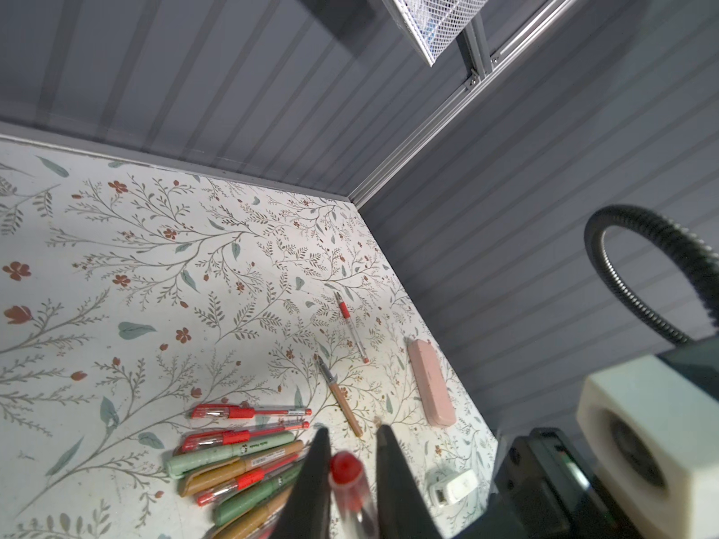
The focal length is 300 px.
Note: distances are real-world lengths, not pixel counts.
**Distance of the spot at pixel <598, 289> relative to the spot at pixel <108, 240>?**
0.880 meters

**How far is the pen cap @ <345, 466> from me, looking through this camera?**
0.080 meters

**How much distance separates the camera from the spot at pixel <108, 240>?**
0.320 meters

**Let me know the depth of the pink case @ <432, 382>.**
0.617 meters

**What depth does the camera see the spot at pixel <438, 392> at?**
0.615 meters

